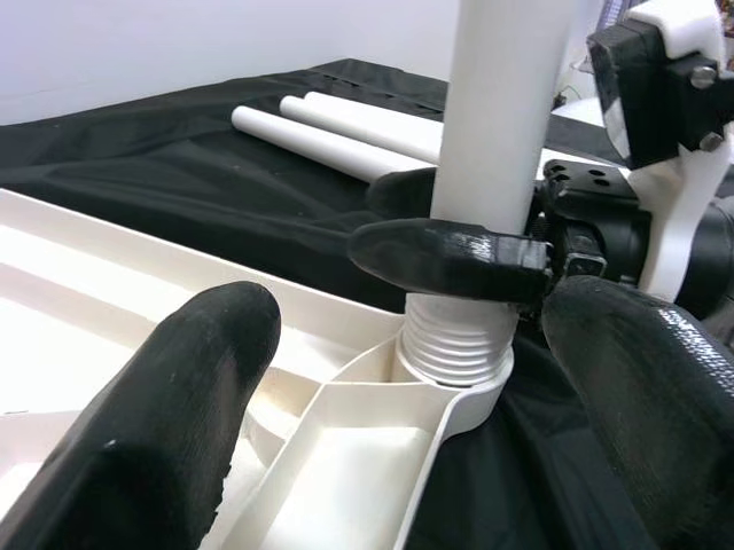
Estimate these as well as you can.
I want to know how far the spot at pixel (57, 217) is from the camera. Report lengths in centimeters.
28.8

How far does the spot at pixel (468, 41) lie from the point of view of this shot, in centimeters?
13.8

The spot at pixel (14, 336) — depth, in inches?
9.5

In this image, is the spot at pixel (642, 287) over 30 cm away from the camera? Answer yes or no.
No

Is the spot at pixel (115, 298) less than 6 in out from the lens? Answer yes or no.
No

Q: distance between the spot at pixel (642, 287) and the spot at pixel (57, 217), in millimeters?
319

